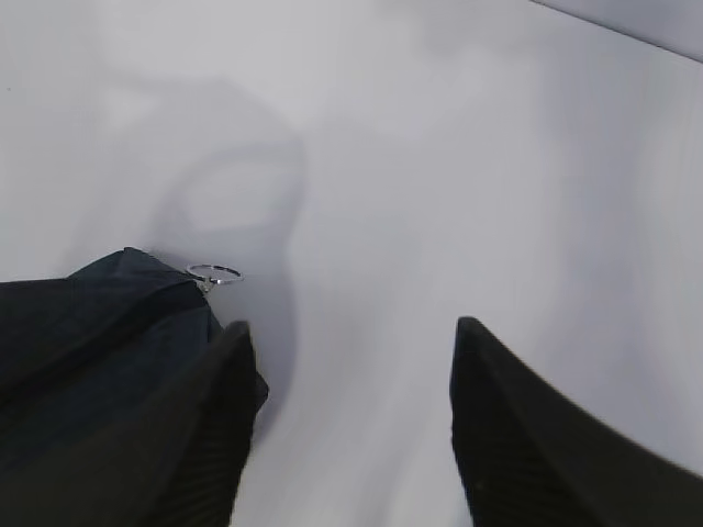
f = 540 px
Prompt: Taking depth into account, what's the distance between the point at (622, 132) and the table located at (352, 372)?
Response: 23.4 centimetres

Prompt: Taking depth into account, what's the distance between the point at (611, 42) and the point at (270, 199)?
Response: 25.2 centimetres

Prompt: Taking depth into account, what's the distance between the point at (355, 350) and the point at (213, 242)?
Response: 12.0 centimetres

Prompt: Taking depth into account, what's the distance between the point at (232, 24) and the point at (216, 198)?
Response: 12.8 centimetres

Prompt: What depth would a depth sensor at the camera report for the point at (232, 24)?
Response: 39.0 centimetres

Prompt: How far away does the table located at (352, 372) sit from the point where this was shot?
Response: 34.3 centimetres

